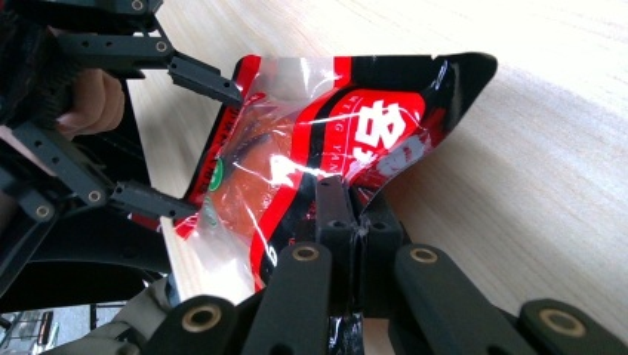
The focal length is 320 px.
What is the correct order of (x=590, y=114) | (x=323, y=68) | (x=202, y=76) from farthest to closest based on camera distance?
(x=202, y=76), (x=323, y=68), (x=590, y=114)

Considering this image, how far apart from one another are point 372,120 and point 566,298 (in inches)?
2.83

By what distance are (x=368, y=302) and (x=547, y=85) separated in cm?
8.9

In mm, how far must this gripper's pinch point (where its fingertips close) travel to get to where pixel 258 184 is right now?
31

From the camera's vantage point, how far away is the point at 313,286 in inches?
2.31

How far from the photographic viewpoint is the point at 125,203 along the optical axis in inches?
6.24

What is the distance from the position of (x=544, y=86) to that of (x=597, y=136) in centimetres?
2.2

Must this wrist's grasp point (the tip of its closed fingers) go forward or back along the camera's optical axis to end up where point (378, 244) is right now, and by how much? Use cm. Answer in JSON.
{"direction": "back", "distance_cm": 3.9}

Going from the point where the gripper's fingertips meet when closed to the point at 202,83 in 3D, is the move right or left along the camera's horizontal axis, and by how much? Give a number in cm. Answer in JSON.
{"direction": "left", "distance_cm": 6.6}

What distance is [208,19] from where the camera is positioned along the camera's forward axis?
0.899ft

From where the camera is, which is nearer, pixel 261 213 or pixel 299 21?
pixel 261 213

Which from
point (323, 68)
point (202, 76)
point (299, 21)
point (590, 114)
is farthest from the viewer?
point (299, 21)

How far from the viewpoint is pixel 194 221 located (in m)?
0.168

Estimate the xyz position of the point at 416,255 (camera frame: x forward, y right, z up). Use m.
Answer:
(0.069, 0.022, -0.017)

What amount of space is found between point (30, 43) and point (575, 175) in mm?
217

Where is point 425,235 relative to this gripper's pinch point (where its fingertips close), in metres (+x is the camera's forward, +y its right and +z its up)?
(0.002, 0.031, -0.014)

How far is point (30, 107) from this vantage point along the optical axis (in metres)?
0.149

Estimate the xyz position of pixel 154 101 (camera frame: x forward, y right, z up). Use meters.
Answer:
(0.306, -0.151, 0.072)

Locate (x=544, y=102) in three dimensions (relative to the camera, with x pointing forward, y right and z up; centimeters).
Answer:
(10.1, 7.3, 2.4)

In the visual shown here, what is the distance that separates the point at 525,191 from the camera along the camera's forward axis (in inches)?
3.88

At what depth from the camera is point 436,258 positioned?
0.220 ft

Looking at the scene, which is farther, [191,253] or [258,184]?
[191,253]

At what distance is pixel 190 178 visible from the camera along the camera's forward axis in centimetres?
22.7

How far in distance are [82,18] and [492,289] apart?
0.208 m

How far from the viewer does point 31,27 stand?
0.473ft

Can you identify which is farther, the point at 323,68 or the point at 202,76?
the point at 202,76

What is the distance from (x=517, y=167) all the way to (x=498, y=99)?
0.083 feet
